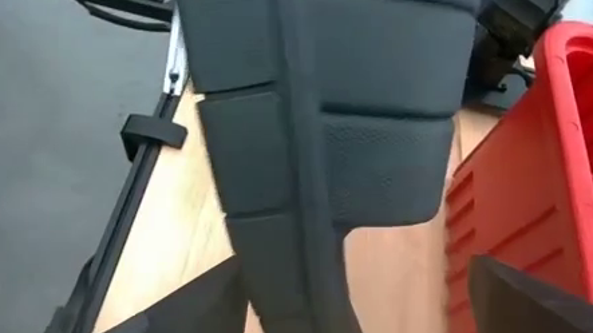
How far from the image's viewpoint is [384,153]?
0.08 meters

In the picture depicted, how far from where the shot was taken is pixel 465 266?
0.38m

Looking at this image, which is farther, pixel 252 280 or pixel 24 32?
pixel 24 32

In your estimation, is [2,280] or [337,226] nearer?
[337,226]

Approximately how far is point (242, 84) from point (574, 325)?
0.07 meters

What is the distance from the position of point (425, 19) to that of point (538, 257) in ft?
0.82

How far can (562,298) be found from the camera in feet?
0.25

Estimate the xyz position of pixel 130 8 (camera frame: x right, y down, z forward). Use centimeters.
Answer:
(-19.7, -18.7, 54.2)

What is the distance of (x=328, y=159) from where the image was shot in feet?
0.24

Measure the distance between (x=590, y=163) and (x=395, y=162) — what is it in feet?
1.52

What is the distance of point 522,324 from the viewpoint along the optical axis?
0.260ft

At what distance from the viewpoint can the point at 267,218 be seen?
0.08 metres

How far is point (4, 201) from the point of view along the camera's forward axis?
1.27 meters

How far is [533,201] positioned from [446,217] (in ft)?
0.54

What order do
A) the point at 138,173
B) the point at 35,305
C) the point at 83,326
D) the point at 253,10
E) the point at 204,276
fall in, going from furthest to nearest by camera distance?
the point at 35,305 → the point at 138,173 → the point at 83,326 → the point at 204,276 → the point at 253,10

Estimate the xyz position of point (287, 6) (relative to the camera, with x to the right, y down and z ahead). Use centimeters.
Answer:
(-0.1, -2.5, 6.8)

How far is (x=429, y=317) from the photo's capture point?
1.294ft

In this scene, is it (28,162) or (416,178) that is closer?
(416,178)

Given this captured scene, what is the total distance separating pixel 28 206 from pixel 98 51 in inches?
24.72

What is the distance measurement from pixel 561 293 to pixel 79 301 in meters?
0.36

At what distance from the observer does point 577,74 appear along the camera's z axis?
0.35 metres

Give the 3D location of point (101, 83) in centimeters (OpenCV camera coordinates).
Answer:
(-66.3, -28.0, 154.1)

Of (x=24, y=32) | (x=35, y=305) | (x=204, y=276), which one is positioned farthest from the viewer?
(x=24, y=32)
